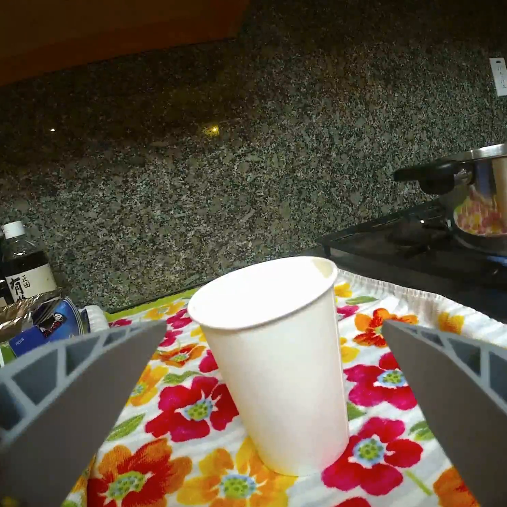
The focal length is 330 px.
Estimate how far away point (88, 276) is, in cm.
58.7
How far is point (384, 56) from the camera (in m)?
0.736
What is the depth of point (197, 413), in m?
0.250
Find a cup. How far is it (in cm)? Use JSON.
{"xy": [256, 306], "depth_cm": 21.4}
